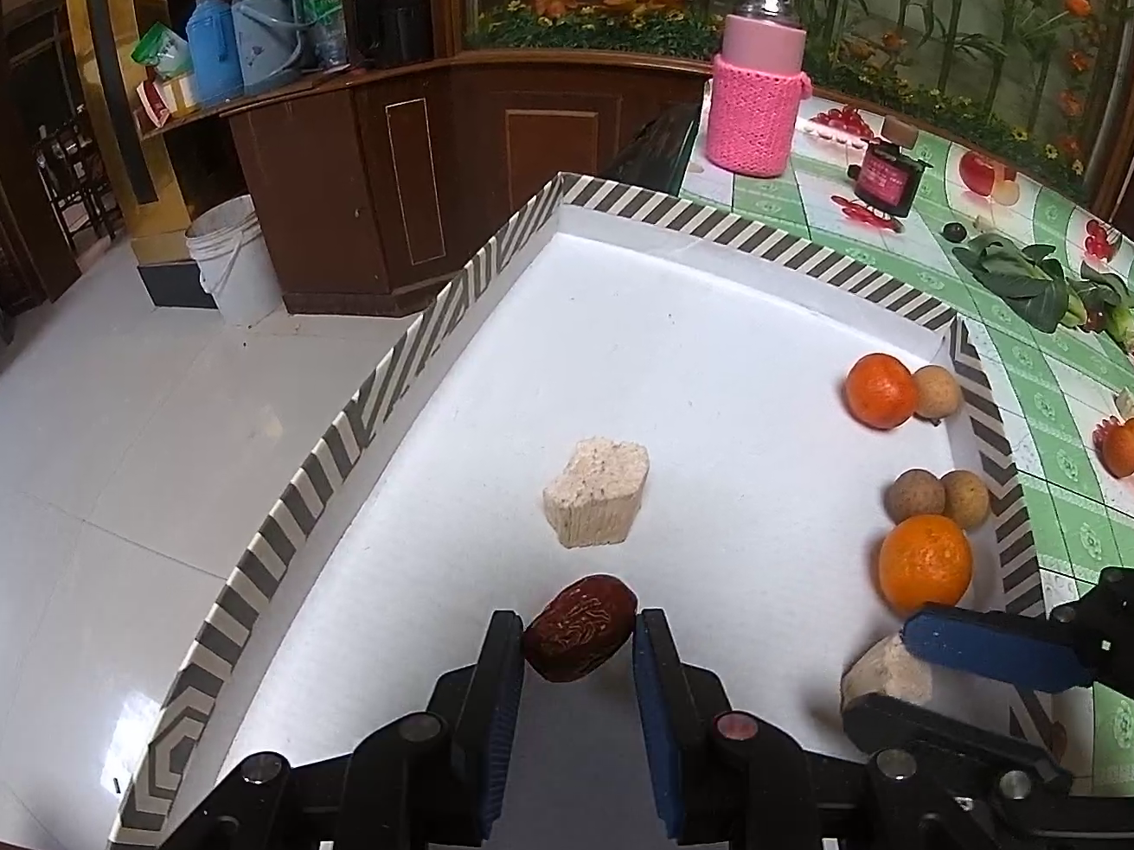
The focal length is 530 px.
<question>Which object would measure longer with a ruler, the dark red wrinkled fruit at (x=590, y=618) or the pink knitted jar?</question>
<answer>The pink knitted jar.</answer>
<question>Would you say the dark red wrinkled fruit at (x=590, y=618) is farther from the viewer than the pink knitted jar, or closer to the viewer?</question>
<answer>Closer.</answer>
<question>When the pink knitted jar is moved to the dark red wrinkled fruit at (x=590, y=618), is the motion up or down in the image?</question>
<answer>Down.</answer>
